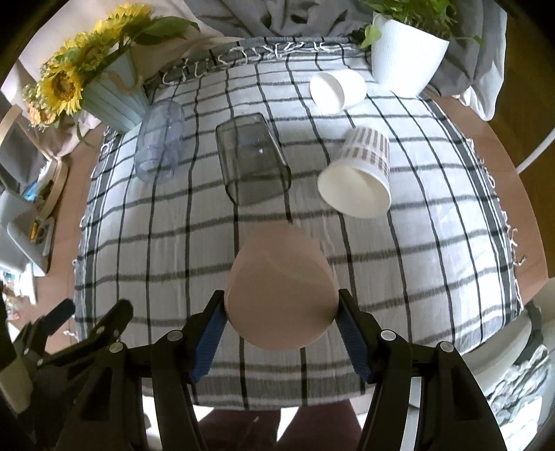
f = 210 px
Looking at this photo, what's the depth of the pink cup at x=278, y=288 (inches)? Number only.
3.8
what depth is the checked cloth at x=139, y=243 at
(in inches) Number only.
9.4
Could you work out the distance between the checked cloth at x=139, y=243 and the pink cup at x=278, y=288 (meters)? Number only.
0.236
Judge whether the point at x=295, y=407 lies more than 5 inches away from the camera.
Yep.
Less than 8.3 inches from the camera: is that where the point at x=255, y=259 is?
Yep.
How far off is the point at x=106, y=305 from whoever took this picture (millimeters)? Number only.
216
